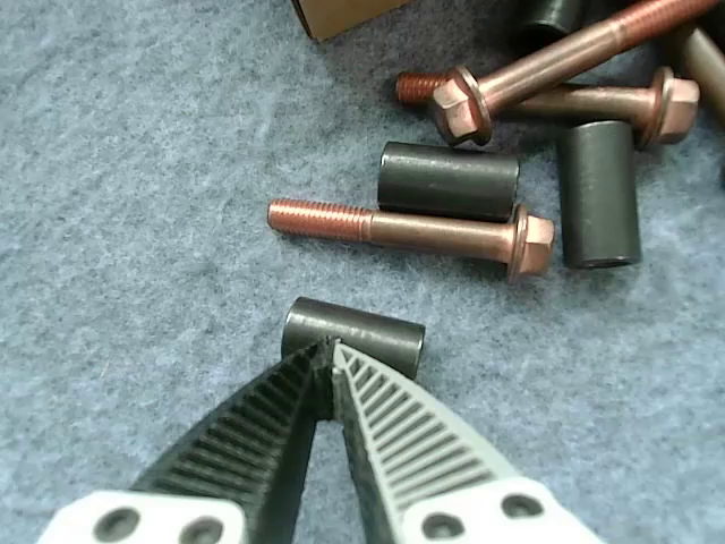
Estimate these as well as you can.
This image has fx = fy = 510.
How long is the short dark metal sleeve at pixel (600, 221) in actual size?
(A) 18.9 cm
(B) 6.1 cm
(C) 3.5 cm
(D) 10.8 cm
C
